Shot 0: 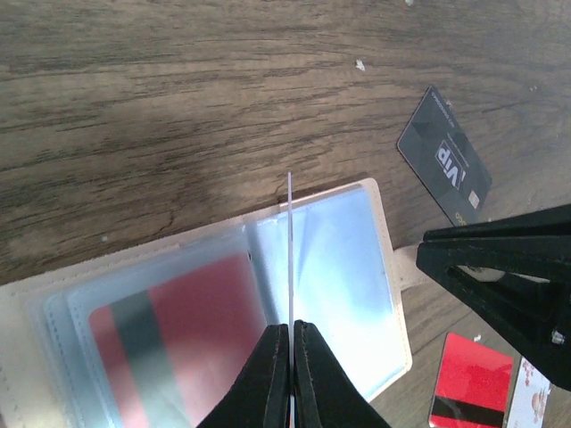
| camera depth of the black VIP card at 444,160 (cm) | 21.2 |
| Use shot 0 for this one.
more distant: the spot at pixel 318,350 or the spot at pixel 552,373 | spot at pixel 552,373 |
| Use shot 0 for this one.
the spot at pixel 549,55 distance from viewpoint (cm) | 30.1 |
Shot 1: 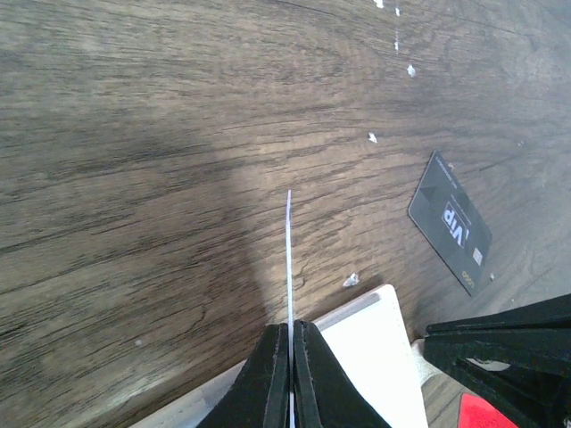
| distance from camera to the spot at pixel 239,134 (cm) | 13.6 |
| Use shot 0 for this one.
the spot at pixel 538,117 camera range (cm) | 28.6 |
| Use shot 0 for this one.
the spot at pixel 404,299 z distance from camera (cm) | 18.9 |
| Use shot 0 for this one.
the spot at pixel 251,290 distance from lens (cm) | 13.8 |
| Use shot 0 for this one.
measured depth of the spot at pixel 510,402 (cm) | 24.7 |
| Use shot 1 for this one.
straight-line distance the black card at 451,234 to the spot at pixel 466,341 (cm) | 7.2 |
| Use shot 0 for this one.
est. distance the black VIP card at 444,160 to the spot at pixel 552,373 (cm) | 12.2 |
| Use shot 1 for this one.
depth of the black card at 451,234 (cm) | 21.8 |
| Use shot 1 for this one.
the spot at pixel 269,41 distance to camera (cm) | 15.0 |
